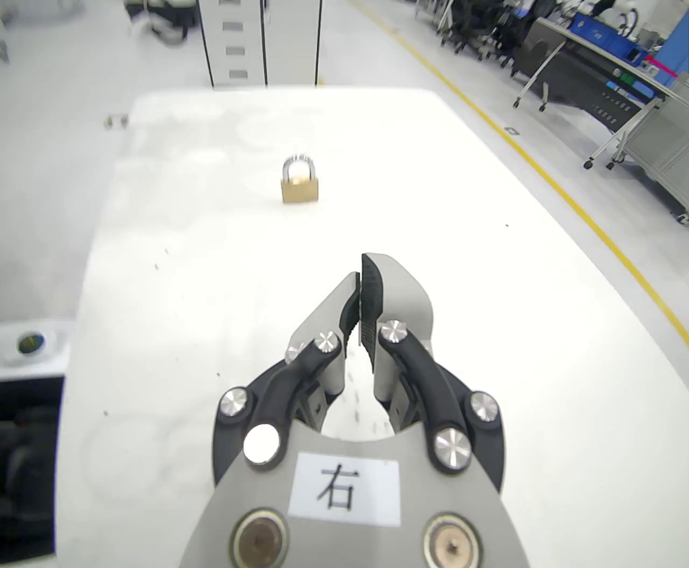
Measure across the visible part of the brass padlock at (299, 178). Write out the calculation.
Physical size ≈ 4.1 cm
Edges: (282, 178), (317, 178)
Size in the image = 317 - 282 = 35 px
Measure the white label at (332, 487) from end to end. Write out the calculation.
Physical size ≈ 2.2 cm
Edges: (293, 484), (400, 494)
Size in the image = sqrt((400 - 293)^2 + (494 - 484)^2) = 107 px
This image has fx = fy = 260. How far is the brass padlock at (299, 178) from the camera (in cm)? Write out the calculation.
Distance = focal length * physical size / size in the image = 260 * 4.1 / 35 = 30.5 cm
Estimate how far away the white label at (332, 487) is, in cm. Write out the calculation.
Distance = focal length * physical size / size in the image = 260 * 2.2 / 107 = 5.3 cm
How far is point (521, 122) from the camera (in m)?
2.409
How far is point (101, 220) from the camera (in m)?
0.300
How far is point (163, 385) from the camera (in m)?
0.206
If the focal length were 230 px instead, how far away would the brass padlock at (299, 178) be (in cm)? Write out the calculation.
Distance = focal length * physical size / size in the image = 230 * 4.1 / 35 = 26.9 cm
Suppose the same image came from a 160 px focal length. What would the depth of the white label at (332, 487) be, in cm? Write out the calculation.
Distance = focal length * physical size / size in the image = 160 * 2.2 / 107 = 3.3 cm
